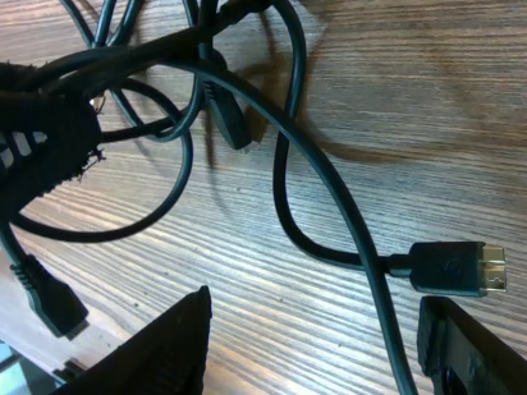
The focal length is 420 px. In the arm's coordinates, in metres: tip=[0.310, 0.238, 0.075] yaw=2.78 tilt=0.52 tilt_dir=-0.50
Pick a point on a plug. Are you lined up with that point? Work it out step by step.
Plug: at (450, 267)
Spot straight below the gripper: (430, 185)
Error right in the image ≈ 0.020 m
Error up in the image ≈ -0.004 m
Image right, in the arm's axes = (cos(yaw), sin(yaw)) = (cos(2.78), sin(2.78)) = (-0.935, 0.354)
Image up, in the arm's axes = (-sin(yaw), cos(yaw)) = (-0.354, -0.935)
Move = error right * image right + error up * image up = 0.020 * (-0.935, 0.354) + (-0.004) * (-0.354, -0.935) = (-0.017, 0.011) m
Goal = tip + move = (0.310, 0.238) + (-0.017, 0.011) = (0.293, 0.249) m
Length of the move = sqrt((-0.017)^2 + 0.011^2) = 0.02025 m
Lined up (within 0.02 m)? 0.02025 >= 0.02, so no
